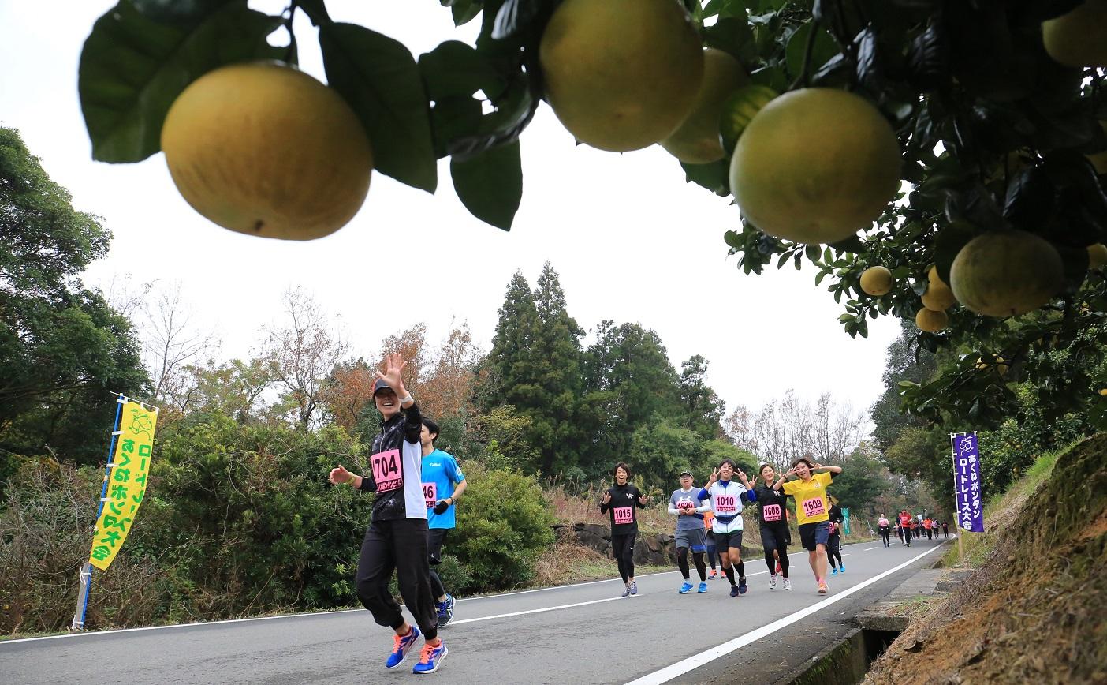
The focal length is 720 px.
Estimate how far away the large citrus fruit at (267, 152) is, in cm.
51.7
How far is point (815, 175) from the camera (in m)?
0.59
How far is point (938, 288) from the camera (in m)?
1.59
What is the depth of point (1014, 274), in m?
0.87
